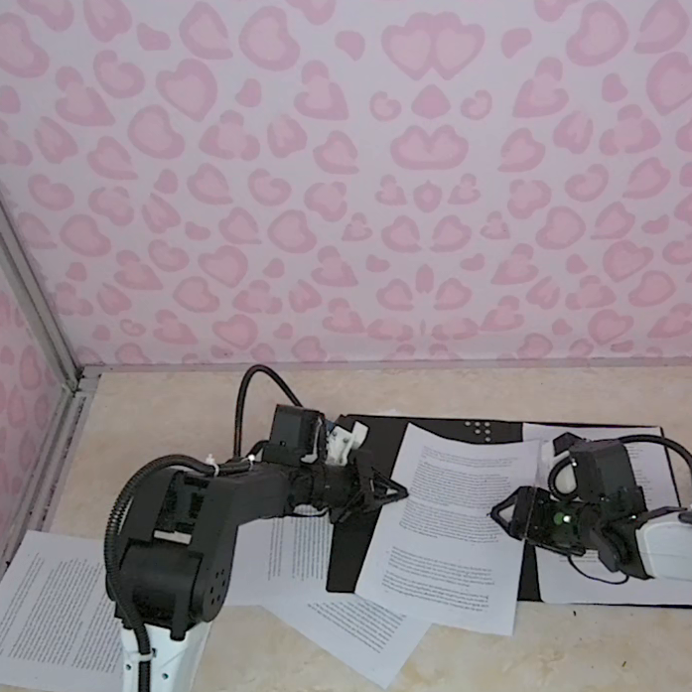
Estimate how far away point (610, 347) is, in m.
1.254
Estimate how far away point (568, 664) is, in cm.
91.5
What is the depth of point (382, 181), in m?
1.021
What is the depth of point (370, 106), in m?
0.947
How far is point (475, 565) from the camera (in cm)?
98.1
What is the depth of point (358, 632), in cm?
94.0
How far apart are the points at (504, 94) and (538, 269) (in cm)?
27.7
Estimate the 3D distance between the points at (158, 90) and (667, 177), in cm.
68.1
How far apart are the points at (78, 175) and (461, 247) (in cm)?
53.8
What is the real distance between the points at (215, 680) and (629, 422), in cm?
71.5
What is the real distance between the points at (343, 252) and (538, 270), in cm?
30.0
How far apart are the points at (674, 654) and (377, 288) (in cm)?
66.6
